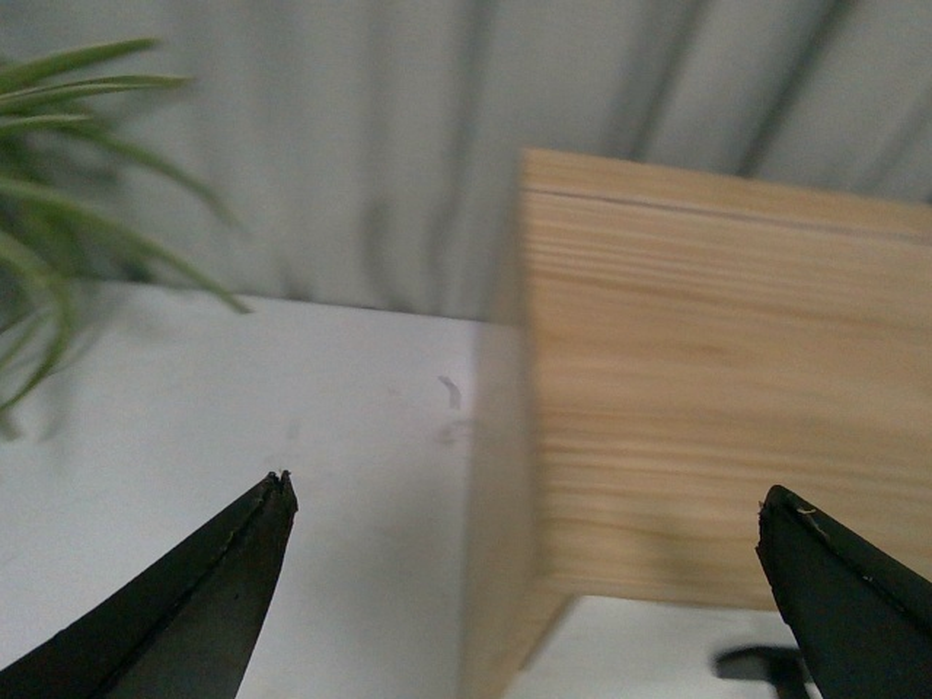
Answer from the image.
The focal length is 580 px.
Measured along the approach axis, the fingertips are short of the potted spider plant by 32 cm.
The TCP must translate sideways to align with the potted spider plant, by 27 cm left.
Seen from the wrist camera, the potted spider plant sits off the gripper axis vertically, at 2 cm up.
